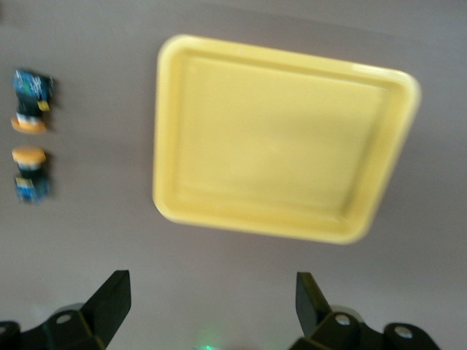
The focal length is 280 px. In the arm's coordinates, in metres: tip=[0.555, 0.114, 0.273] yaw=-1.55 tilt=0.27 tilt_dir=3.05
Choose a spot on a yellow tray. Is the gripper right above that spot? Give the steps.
Yellow tray: at (279, 142)
Where the gripper would land: (231, 145)
Offset right in the image ≈ 0.071 m
Offset up in the image ≈ 0.005 m
Image right, in the arm's axes = (cos(yaw), sin(yaw)) = (cos(-1.55), sin(-1.55)) = (0.021, -1.000)
Image up, in the arm's axes = (-sin(yaw), cos(yaw)) = (1.000, 0.021)
Move = offset right × image right + offset up × image up = 0.071 × (0.021, -1.000) + 0.005 × (1.000, 0.021) = (0.006, -0.071) m
Target = tip + move = (0.555, 0.114) + (0.006, -0.071) = (0.561, 0.043) m
Length of the move = √(0.006² + (-0.071)²) = 0.071 m
Lined up (within 0.02 m)? 0.071 ≥ 0.02, so no
